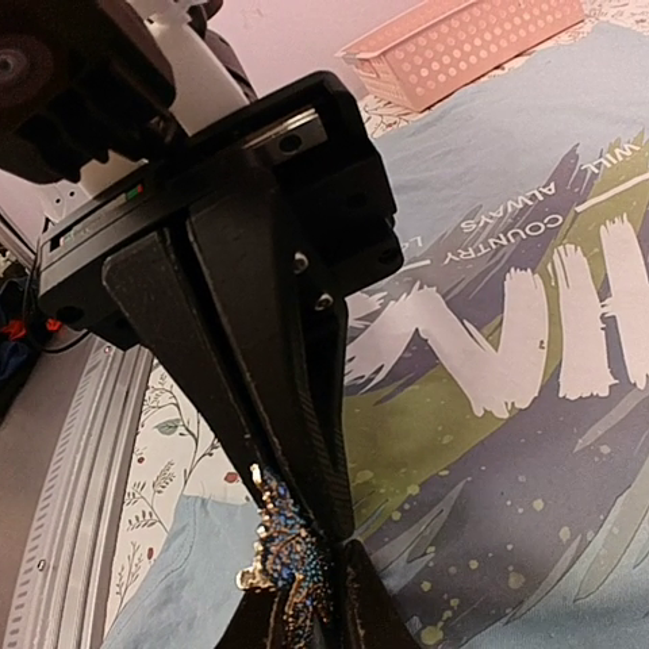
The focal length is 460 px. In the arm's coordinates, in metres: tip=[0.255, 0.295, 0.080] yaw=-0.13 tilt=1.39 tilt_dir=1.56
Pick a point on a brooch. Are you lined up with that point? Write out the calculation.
Brooch: pixel (288, 564)
Spot straight below the gripper: (431, 618)
Offset right in the image ~ 0.007 m (as if seen from straight overhead; perspective puts the point's pixel left of the landing spot)
Offset up in the image ~ -0.009 m (as if seen from straight overhead; perspective puts the point's pixel above the landing spot)
Image right, in the arm's axes = (cos(yaw), sin(yaw)) = (cos(-0.13), sin(-0.13)) = (0.992, -0.130)
Image up, in the arm's axes = (-sin(yaw), cos(yaw)) = (0.130, 0.992)
Move = offset right * image right + offset up * image up = 0.007 * (0.992, -0.130) + (-0.009) * (0.130, 0.992) = (0.006, -0.010) m
New position = tip + move = (0.255, 0.295) + (0.006, -0.010) = (0.261, 0.285) m
Length of the move = sqrt(0.006**2 + (-0.010)**2) = 0.012 m
Lined up (within 0.02 m)? 0.012 < 0.02, so yes
